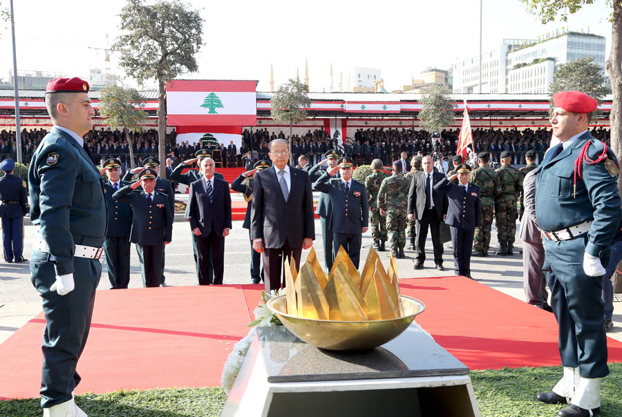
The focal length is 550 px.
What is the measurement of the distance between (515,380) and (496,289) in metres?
3.49

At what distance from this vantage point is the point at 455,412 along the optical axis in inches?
95.2

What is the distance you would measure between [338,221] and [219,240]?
5.54 ft

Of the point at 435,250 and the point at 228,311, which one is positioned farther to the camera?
the point at 435,250

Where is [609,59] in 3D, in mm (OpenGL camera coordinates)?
(3737, 1866, -6863)

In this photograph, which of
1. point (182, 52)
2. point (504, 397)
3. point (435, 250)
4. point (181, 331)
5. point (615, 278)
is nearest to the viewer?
point (504, 397)

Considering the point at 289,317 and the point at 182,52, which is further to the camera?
the point at 182,52

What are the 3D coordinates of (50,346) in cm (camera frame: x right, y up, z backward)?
(-143, -76, -301)

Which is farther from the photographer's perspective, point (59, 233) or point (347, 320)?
point (59, 233)

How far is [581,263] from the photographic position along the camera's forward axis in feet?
11.0

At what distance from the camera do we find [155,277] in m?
7.23

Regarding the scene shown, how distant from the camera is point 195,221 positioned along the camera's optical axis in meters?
7.46

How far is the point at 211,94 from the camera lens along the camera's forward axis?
29.2 meters

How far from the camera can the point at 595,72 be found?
30625mm

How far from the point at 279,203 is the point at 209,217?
2019 millimetres

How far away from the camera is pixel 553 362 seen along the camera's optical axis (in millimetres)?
4277

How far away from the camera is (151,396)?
142 inches

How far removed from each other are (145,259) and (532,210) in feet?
15.7

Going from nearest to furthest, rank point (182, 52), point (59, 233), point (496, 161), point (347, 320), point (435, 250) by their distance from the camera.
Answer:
point (347, 320) < point (59, 233) < point (435, 250) < point (182, 52) < point (496, 161)

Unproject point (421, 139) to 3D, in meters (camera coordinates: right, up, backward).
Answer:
(6.78, 4.24, -33.47)

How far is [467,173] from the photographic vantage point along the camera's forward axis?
866 cm

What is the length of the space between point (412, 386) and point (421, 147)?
3014 cm

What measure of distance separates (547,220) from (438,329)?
6.52ft
